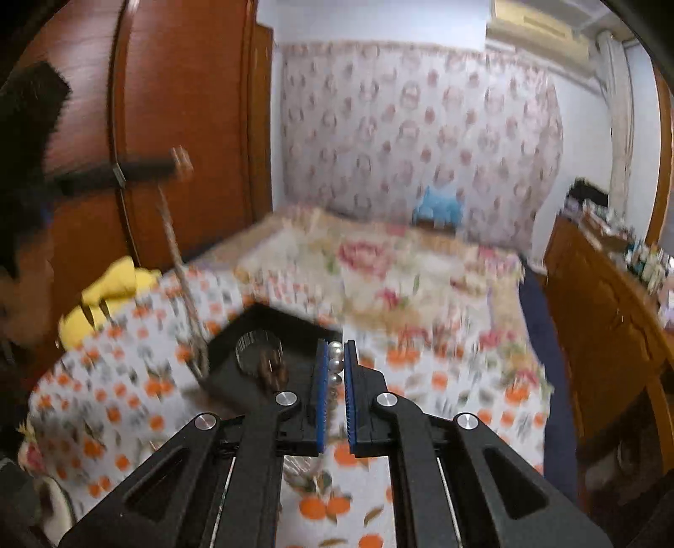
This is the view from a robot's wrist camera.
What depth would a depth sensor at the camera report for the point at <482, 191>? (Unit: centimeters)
Seen from the camera, the point at <482, 191> lies at a depth of 163 centimeters.
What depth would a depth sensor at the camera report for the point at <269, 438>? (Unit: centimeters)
Seen from the camera, the point at <269, 438> lies at a depth of 6 centimeters.
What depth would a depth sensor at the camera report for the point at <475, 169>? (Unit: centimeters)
Seen from the camera, the point at <475, 169> lies at a depth of 159 centimeters.
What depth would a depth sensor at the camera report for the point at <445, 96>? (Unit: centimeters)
Seen from the camera, the point at <445, 96> lies at a depth of 139 centimeters.
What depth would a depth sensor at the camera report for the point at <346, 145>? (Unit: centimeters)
Seen from the camera, the point at <346, 145> lies at a depth of 186 centimeters.
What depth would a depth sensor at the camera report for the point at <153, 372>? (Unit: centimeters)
Seen from the camera, the point at <153, 372> lies at a depth of 27 centimeters.
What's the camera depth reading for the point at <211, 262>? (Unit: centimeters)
The depth of the point at <211, 262> is 91 centimeters.
